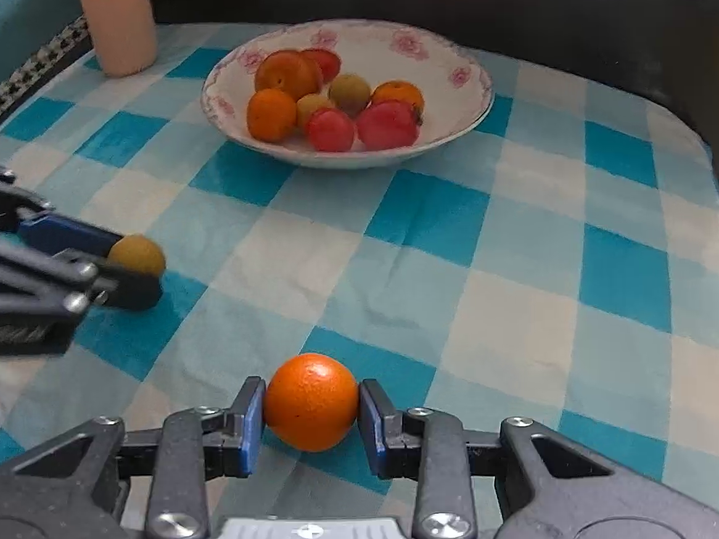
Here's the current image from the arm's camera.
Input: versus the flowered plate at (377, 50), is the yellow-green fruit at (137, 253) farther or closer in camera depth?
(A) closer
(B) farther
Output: A
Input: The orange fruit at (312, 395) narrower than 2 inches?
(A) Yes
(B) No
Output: A
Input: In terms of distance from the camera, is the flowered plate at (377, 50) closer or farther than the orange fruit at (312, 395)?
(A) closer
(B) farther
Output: B
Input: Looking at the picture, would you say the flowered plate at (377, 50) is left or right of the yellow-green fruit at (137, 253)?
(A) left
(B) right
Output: B
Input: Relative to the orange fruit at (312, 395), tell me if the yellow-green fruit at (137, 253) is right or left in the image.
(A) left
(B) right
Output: A
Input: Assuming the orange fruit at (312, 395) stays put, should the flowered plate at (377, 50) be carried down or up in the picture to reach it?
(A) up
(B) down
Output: B
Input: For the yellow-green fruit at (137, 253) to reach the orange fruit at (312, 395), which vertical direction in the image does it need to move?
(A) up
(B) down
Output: B
